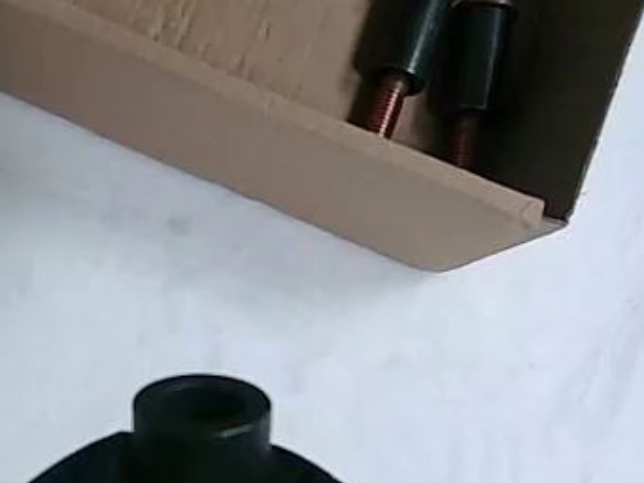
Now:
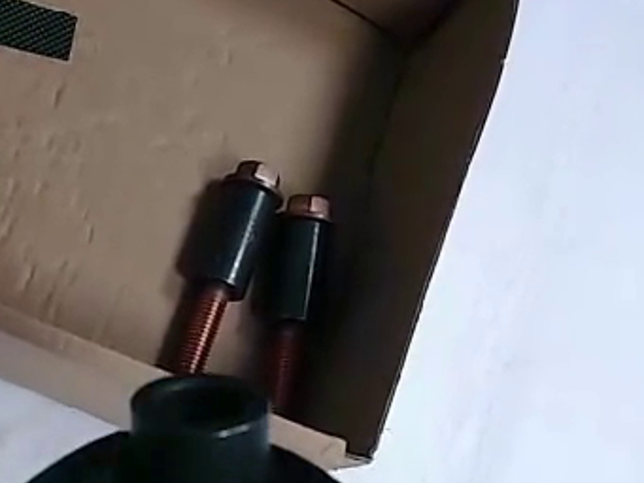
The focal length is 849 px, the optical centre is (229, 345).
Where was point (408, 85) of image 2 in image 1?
out of view
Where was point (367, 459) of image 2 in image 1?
[563, 222]
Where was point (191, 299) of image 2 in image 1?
[367, 95]
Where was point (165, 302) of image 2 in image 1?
[341, 99]
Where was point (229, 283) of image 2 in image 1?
[409, 72]
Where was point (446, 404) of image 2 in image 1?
[628, 203]
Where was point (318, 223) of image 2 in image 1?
[500, 9]
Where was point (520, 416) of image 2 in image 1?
out of view
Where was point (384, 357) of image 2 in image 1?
[578, 130]
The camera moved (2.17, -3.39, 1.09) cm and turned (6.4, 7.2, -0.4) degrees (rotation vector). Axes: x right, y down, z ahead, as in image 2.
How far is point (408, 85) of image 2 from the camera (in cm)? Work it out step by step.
In image 1: out of view, so can't triangulate
Estimated depth ≈ 30.7 cm
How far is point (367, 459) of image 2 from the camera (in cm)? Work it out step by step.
In image 1: (563, 222)
Lens distortion: small
Without the rotation = (563, 222) rotated by (-6.4, -7.2, 0.4) degrees = (443, 323)
Shift in y = 323 − 459 = -136 px
Pixels from centre = 323 − 345 = -22 px
Depth = (focal length × move down − pixels from centre × move ahead) / shift = (849 × (-3.39) − (-22) × 1.09) / (-136) = (-2878.11 − (-23.98)) / (-136) = -2854.13 / (-136) = 21.0 cm
